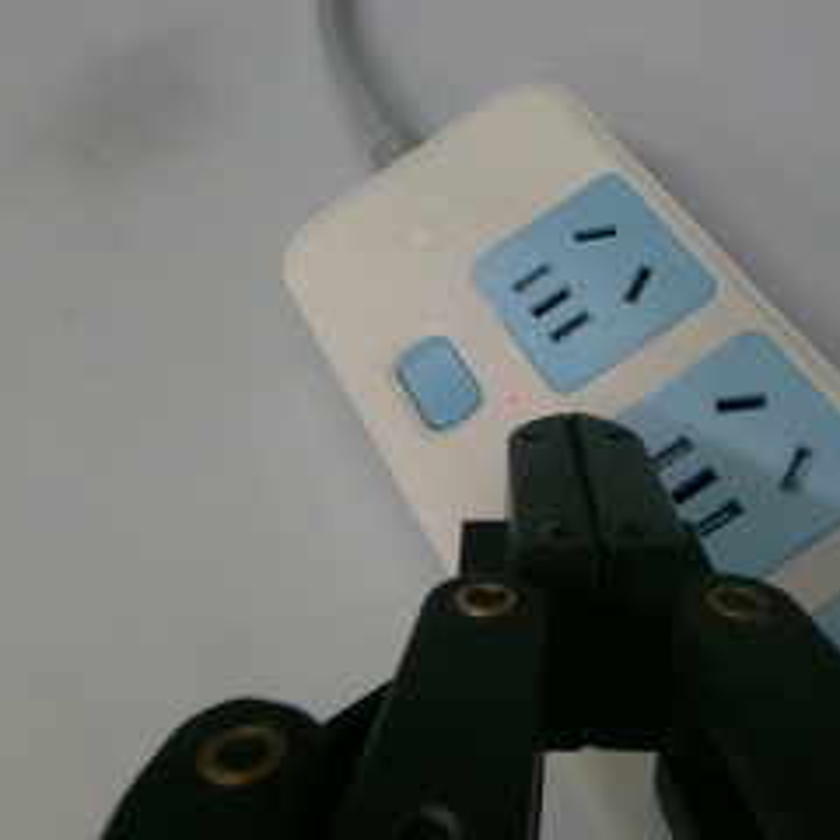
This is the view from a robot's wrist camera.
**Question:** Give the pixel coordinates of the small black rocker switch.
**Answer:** can't see any small black rocker switch

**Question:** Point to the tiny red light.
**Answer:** (512, 397)

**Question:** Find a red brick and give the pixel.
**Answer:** not in frame

